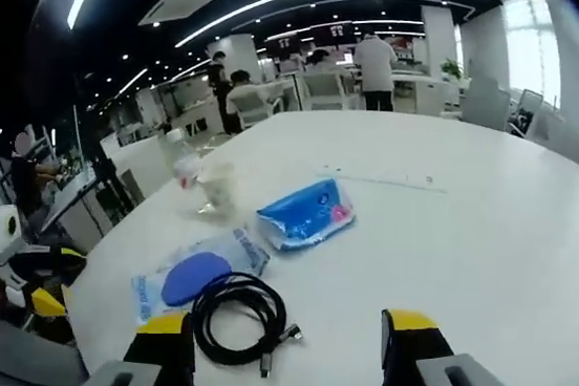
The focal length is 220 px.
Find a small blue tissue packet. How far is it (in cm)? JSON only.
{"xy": [301, 219], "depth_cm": 32.1}
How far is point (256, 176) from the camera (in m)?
0.52
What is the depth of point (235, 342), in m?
0.21
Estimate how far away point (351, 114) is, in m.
0.82
